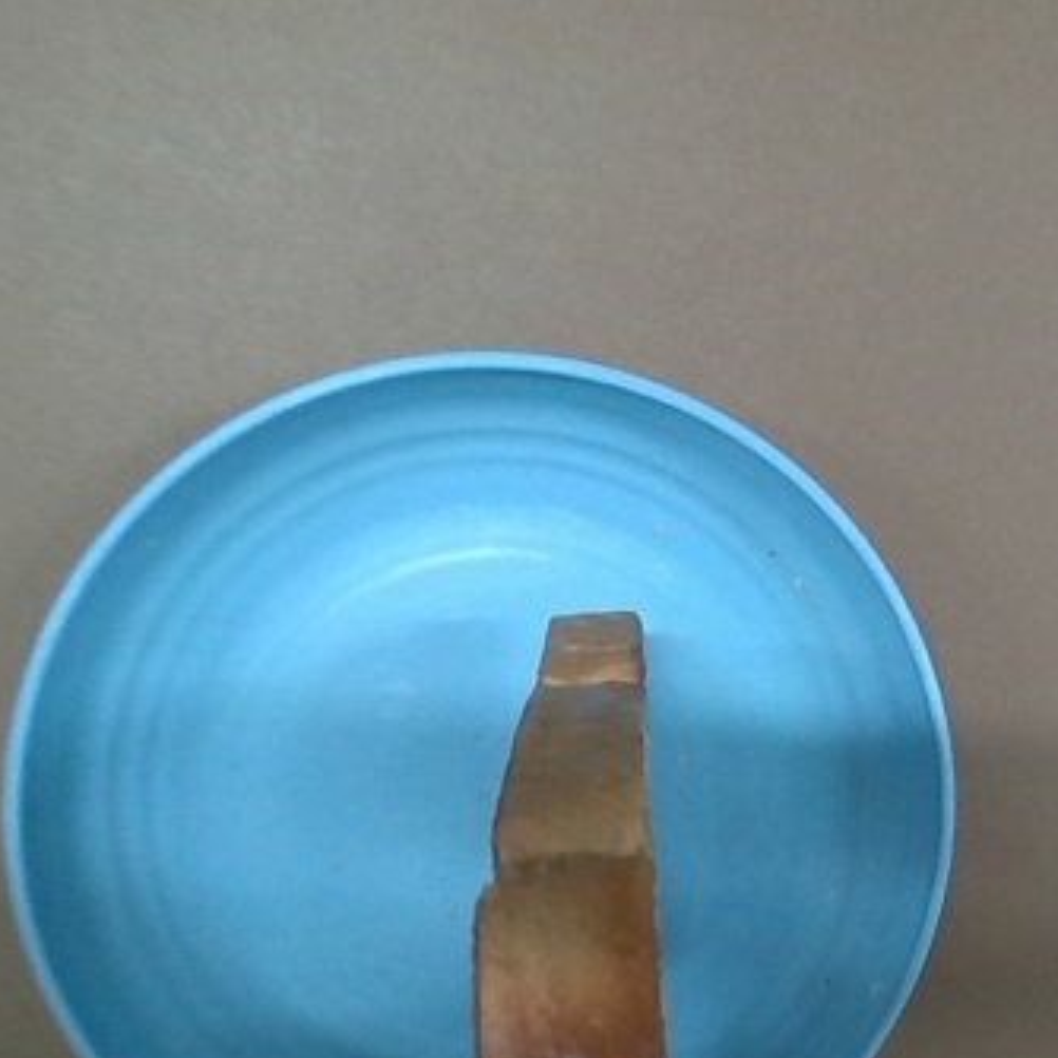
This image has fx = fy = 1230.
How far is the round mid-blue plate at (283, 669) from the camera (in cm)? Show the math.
Real span ≈ 20.0 cm
Edges: (8, 833), (947, 744)
Apparent span = √((947 − 8)² + (833 − 744)²) = 943 px
Depth = focal length × real span / apparent span = 1230 × 20.0 / 943 = 26.1 cm
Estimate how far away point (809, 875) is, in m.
0.292
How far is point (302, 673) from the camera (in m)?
0.269
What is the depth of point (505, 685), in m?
0.276
